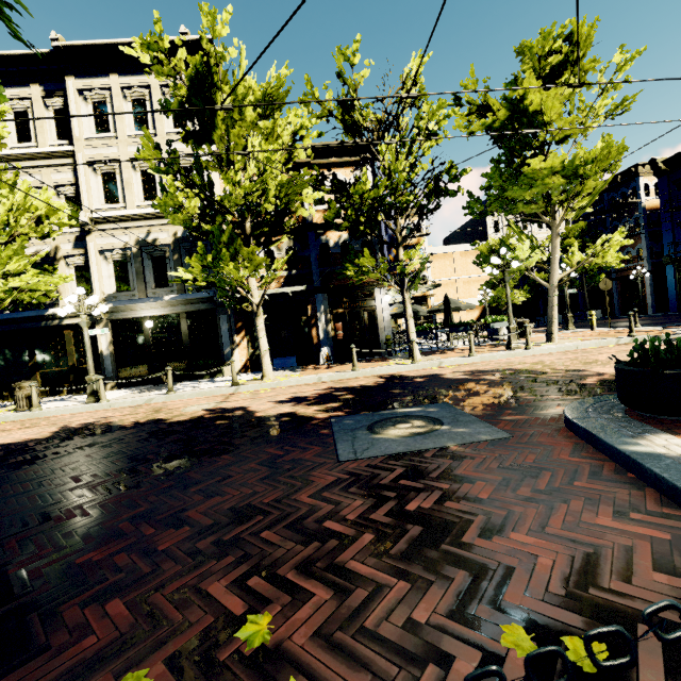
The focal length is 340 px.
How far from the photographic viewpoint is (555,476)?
296 cm

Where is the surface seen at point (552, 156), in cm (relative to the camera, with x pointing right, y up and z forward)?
(626, 541, 1004)

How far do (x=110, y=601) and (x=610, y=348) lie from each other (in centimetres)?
1310

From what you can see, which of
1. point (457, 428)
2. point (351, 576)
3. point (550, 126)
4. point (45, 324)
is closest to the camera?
point (351, 576)

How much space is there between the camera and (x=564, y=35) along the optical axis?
34.7 ft

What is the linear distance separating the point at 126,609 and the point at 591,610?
248 cm

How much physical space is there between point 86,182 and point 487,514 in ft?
60.5

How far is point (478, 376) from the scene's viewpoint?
8398mm

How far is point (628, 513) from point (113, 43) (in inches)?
816

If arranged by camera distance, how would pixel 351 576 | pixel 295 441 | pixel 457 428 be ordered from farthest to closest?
pixel 295 441 > pixel 457 428 > pixel 351 576

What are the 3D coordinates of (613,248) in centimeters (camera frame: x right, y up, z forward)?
(965, 325, 1204)

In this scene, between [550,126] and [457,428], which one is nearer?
[457,428]

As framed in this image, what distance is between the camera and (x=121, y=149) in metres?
14.4

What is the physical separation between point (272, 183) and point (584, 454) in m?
9.70

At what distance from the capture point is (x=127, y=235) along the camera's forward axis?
14.5 meters

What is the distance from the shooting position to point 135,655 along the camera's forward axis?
1.67 m

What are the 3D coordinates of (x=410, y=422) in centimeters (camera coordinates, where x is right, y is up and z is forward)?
(103, -121, 502)

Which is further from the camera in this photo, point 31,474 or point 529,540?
point 31,474

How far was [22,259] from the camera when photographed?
10.4m

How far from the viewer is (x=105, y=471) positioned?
4457 mm

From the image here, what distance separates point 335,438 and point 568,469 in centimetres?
267

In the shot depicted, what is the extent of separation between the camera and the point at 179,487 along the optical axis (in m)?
3.66

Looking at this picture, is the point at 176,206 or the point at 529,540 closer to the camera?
the point at 529,540
